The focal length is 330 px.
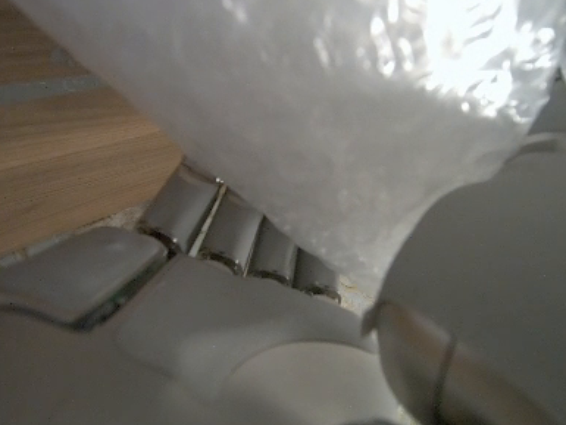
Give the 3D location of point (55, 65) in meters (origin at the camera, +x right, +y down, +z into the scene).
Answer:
(-0.198, -0.119, 0.288)

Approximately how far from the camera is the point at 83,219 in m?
0.497

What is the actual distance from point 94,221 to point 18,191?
14.5cm

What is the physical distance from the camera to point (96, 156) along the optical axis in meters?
0.408

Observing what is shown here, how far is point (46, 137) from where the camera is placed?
34.2 centimetres

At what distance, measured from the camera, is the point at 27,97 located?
0.296 m

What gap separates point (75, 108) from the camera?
13.15 inches

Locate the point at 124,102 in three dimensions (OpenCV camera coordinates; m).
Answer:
(-0.175, -0.113, 0.365)

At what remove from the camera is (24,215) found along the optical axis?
414 mm

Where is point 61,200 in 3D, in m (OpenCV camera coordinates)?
(-0.288, -0.014, 0.434)

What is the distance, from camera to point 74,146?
374 mm

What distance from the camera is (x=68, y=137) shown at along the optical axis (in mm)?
359

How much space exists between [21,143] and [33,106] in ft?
0.150

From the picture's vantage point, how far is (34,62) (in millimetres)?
276

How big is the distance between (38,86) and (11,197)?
151 mm
